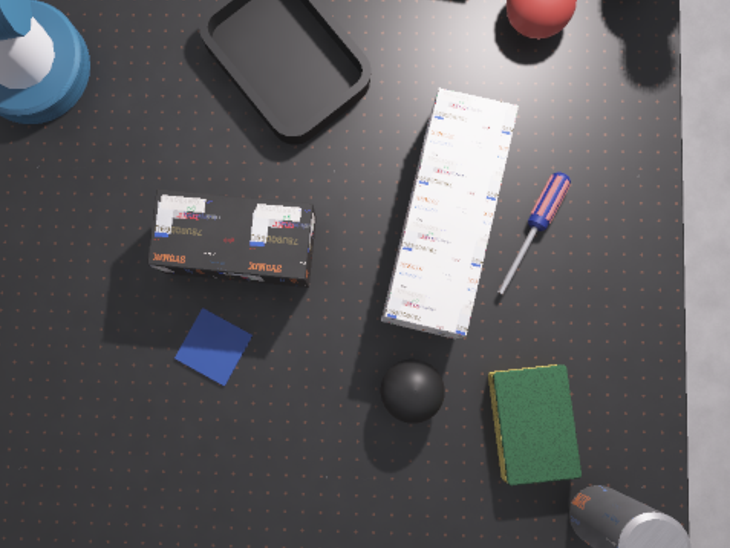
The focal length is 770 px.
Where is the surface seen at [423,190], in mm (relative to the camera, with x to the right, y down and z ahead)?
(49, -71, 664)

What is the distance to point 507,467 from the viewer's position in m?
0.678

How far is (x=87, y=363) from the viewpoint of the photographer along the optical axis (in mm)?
709

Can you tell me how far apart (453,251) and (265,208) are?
0.165 meters

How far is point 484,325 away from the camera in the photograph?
72.3 cm

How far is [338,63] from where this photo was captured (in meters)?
0.745

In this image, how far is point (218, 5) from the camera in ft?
2.376

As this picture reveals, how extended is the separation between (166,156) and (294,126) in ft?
0.418

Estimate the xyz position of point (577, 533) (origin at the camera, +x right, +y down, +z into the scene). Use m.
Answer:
(0.187, 0.229, 0.688)

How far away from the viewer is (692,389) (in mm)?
1540

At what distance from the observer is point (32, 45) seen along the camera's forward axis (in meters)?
0.662

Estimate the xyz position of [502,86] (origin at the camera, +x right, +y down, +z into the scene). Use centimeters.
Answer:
(13.1, -17.9, 74.9)

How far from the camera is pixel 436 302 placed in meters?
0.653

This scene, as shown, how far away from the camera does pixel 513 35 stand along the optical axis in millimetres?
755
